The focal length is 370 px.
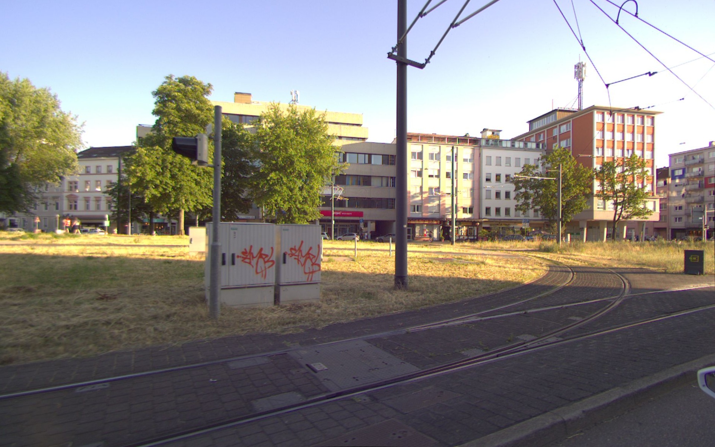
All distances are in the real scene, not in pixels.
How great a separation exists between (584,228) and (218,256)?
78.4 metres

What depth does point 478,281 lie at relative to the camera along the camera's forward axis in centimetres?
993

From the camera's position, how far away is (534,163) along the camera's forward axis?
57629 millimetres

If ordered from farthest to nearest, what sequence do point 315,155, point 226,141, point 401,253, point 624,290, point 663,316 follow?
1. point 226,141
2. point 315,155
3. point 624,290
4. point 401,253
5. point 663,316

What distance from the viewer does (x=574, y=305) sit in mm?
7391

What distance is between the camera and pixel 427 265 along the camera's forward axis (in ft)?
42.1

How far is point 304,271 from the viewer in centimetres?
697

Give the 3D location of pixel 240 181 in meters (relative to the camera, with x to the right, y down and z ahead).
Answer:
(-15.48, -5.58, 47.40)

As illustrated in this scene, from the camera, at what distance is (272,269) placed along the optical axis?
6.83m

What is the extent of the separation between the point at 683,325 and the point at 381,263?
27.0ft

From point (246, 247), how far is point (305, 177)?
125ft

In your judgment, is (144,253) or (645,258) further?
(645,258)

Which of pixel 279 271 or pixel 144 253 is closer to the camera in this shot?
pixel 279 271

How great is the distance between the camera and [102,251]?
13.2 m

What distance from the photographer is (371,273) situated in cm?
1065

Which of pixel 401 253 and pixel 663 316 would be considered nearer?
pixel 663 316

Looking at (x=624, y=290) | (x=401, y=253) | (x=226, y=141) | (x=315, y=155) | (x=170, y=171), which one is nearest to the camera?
(x=401, y=253)

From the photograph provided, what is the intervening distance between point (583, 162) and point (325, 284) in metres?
70.1

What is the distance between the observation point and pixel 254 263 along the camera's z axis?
648cm

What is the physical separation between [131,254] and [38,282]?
17.8ft

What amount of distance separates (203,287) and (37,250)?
34.8 ft

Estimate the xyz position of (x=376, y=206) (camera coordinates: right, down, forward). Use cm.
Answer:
(301, -354, 6769)

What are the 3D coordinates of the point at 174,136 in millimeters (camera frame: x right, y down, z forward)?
(-17968, -8353, 35429)
